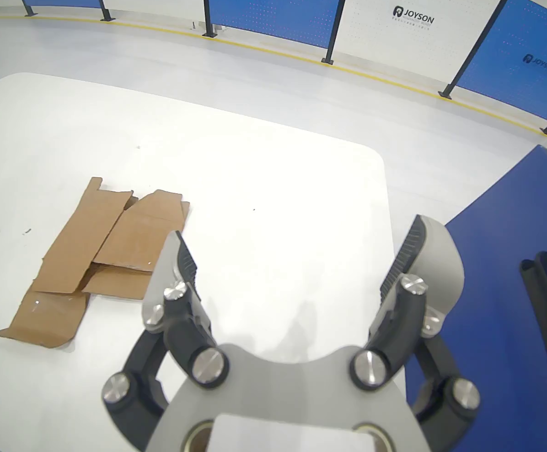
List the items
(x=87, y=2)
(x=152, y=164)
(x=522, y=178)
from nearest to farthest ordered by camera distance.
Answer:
(x=522, y=178), (x=152, y=164), (x=87, y=2)

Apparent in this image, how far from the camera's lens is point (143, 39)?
254.4 centimetres

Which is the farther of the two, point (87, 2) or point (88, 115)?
point (87, 2)

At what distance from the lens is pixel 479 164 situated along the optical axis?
1.86 metres

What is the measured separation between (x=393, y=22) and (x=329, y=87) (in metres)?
0.80

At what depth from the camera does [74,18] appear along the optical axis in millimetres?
2813

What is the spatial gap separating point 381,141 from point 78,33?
388.3cm

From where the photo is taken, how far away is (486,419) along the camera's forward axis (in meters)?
0.17

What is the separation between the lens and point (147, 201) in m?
0.33

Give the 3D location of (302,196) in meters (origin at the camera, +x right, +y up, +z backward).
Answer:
(0.057, 0.052, -0.397)

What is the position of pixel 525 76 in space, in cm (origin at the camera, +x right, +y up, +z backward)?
(253.8, 150.4, -183.3)

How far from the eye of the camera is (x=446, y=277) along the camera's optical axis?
7.3cm

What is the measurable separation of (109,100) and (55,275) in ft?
1.46

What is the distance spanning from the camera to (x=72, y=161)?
379 millimetres

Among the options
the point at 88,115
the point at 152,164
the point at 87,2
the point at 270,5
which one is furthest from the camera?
the point at 87,2

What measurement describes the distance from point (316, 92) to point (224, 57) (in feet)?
3.87

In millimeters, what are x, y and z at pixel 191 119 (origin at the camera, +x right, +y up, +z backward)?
(-181, 240, -495)

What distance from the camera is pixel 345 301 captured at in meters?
0.29

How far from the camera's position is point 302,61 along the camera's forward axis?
255.1 cm

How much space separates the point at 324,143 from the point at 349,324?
0.39 m

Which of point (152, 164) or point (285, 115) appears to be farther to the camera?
point (285, 115)

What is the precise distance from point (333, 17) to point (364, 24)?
314 millimetres

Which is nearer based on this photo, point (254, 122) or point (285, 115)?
point (254, 122)
